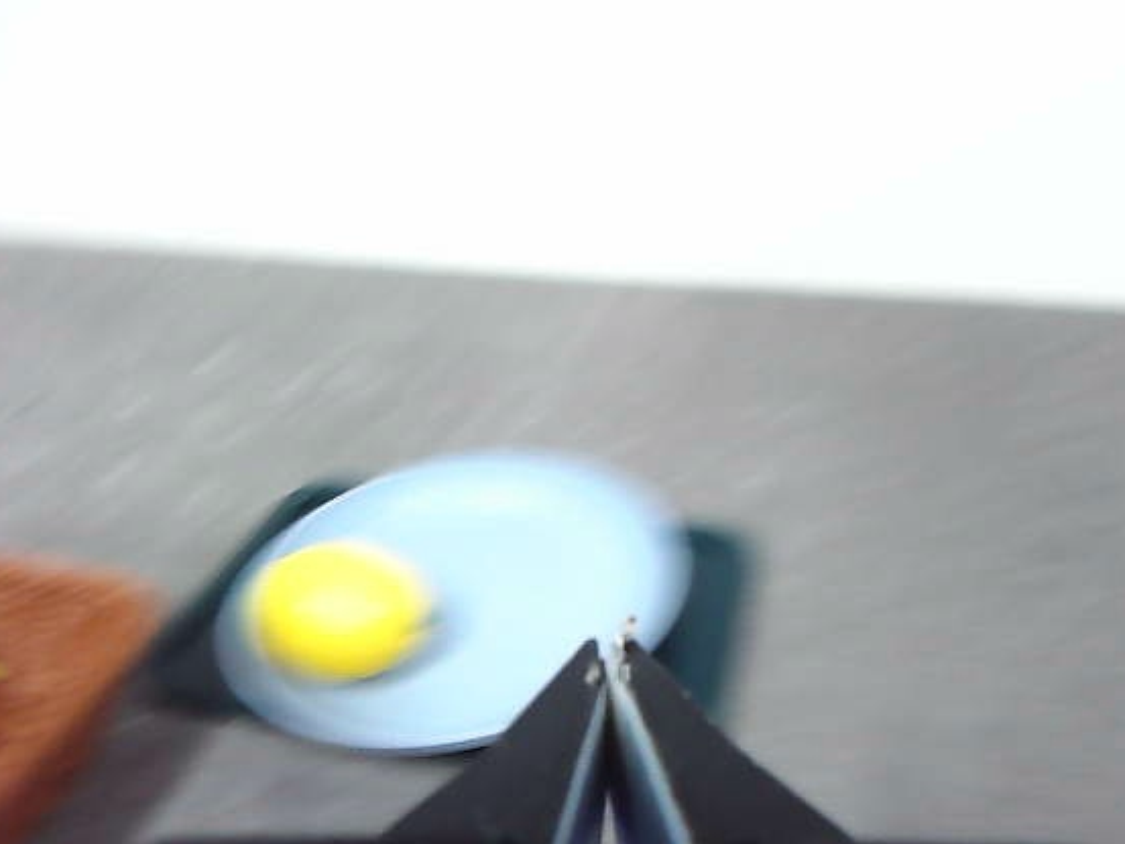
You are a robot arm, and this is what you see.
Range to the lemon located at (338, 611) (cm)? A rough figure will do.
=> Its depth is about 37 cm.
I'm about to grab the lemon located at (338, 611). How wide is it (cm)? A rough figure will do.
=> 7 cm, roughly.
